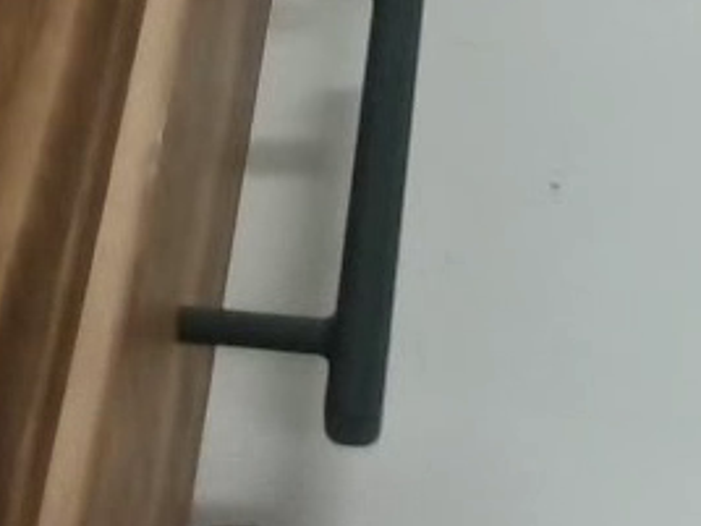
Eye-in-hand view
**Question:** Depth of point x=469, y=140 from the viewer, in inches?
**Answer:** That's 20.8 in.

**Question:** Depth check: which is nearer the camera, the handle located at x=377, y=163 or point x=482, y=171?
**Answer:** The handle located at x=377, y=163, it seems.

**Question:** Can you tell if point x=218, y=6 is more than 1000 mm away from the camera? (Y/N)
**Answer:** N.

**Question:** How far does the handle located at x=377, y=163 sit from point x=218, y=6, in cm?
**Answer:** Looks like 6.7 cm.

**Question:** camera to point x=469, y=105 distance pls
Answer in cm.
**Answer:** Its depth is about 53.5 cm.

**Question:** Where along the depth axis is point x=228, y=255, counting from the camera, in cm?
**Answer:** 49.8 cm.

